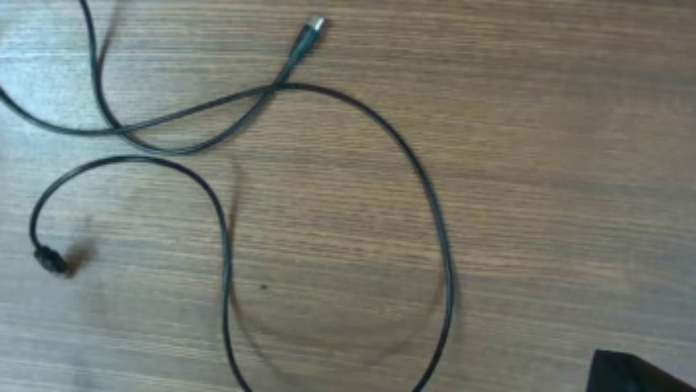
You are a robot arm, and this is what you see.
How much distance separates the camera from pixel (633, 240)?
About 35.4 cm.
Pixel (304, 0) is how far from the camera?
About 35.3 cm.
Find the real distance, not the image one, between pixel (272, 389) and pixel (191, 6).
About 22.5 cm.
Estimate the camera's range to pixel (191, 6).
About 35.7 cm.
What depth does the camera see pixel (689, 365) at?
About 35.9 cm.
